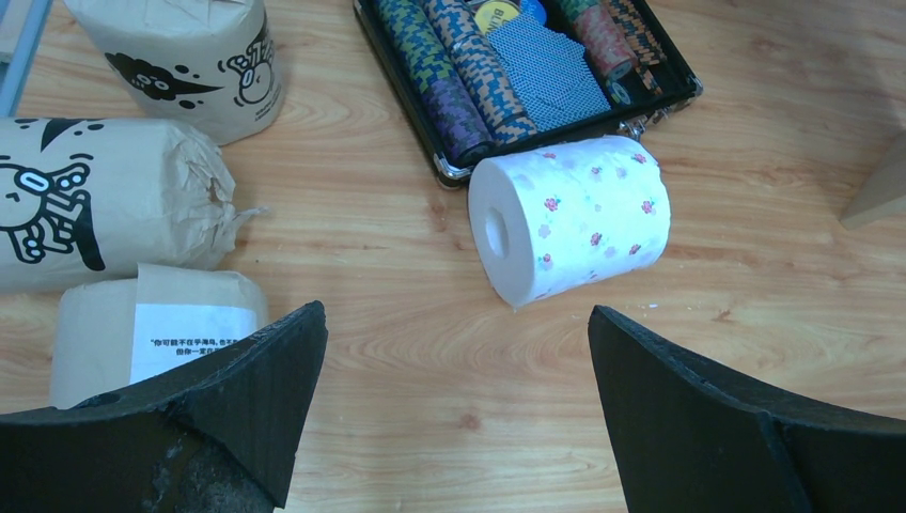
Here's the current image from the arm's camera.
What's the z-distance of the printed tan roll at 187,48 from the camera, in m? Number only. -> 0.278
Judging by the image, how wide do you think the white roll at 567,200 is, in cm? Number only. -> 10.2
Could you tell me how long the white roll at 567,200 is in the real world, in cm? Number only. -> 14.6
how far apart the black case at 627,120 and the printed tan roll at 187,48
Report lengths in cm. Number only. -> 35.8
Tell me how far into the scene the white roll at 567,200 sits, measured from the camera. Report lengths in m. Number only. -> 0.308
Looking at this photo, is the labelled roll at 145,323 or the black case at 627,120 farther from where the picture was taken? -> black case
